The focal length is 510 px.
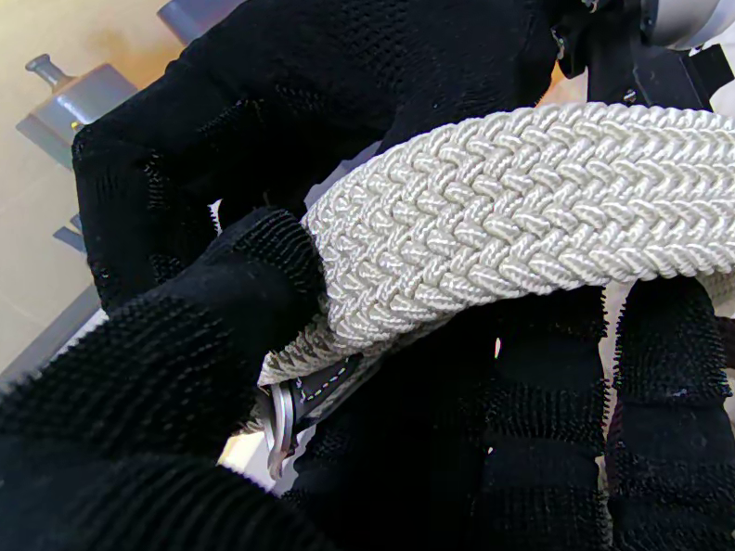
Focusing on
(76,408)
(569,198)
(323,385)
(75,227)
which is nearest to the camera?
(76,408)

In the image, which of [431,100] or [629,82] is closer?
[431,100]

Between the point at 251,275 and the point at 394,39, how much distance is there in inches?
3.08

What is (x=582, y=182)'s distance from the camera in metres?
0.081

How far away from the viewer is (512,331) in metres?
0.103

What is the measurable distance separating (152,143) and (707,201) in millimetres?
128

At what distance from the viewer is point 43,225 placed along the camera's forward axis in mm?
406

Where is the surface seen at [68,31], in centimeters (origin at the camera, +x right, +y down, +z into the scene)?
(-25.1, -20.6, 45.9)

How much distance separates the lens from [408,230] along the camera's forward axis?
88 mm

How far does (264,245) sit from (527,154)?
47 mm

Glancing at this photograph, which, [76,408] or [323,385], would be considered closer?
[76,408]

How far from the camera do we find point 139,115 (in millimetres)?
139

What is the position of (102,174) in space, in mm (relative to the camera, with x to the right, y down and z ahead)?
(-67, -26, 137)

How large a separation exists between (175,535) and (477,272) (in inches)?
2.23

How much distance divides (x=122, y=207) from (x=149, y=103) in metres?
0.029

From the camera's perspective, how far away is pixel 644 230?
0.080 m

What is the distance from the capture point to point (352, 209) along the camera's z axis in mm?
94

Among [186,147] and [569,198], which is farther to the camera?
[186,147]

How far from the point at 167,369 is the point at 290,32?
0.322 ft

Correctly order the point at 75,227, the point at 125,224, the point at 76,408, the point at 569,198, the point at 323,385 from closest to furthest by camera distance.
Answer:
the point at 76,408
the point at 569,198
the point at 323,385
the point at 125,224
the point at 75,227

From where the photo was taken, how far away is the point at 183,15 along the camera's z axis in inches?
20.70

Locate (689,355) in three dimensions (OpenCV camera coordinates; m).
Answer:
(0.066, 0.016, 0.098)

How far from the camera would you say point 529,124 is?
83mm
